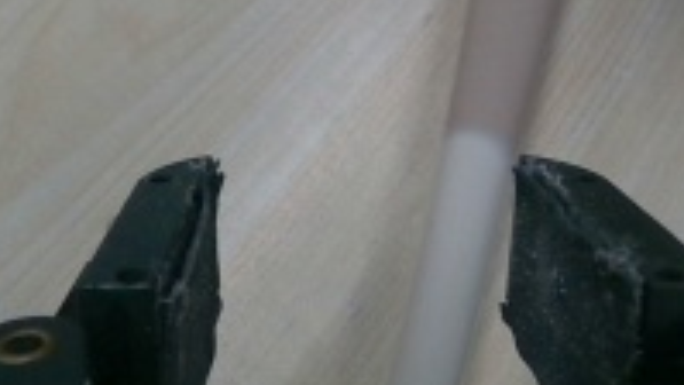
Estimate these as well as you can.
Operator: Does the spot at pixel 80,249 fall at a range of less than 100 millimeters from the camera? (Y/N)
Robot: N
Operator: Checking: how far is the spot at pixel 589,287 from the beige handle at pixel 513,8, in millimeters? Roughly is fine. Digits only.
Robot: 126
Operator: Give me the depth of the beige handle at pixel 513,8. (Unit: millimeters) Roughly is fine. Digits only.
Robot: 190
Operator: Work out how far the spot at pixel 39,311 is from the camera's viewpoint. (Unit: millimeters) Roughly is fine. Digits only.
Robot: 157
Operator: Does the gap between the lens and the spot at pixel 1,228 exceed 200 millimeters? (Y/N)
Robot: N
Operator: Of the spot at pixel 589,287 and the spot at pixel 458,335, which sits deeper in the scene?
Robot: spot at pixel 458,335
